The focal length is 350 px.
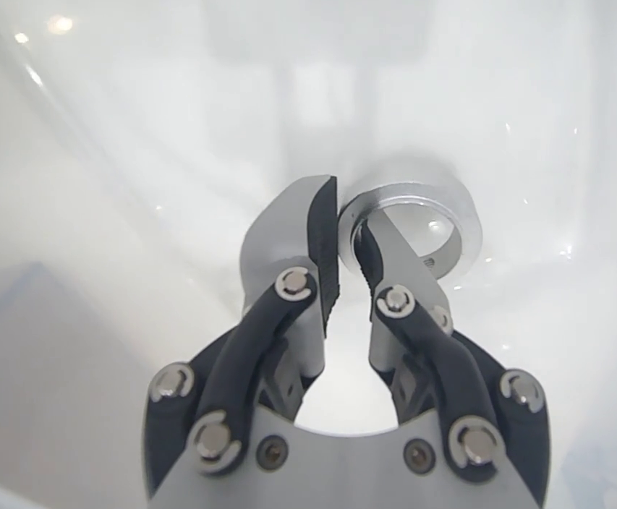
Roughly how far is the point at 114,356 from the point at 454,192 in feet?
0.633

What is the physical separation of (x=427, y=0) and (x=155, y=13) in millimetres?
81

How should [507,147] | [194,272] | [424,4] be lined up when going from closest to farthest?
1. [424,4]
2. [507,147]
3. [194,272]

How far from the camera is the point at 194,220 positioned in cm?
14.9

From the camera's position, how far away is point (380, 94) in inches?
4.24

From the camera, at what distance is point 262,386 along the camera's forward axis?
77mm

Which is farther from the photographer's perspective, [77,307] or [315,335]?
[77,307]

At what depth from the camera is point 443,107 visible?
0.354 ft

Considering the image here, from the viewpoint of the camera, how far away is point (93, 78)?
11.3 cm

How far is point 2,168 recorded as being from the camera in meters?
0.139

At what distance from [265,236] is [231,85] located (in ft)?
0.171

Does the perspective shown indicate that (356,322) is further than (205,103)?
Yes

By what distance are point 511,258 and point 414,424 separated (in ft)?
0.359

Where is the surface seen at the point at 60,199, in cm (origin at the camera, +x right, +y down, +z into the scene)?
(-10.2, -2.2, 14.7)

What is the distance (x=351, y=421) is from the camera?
0.254 metres

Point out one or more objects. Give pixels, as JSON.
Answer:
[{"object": "clear plastic tray", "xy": [111, 42]}, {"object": "silver metal ring", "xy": [464, 230]}]

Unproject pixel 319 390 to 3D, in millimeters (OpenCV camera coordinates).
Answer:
(7, 86, 229)

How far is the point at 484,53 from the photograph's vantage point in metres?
0.096
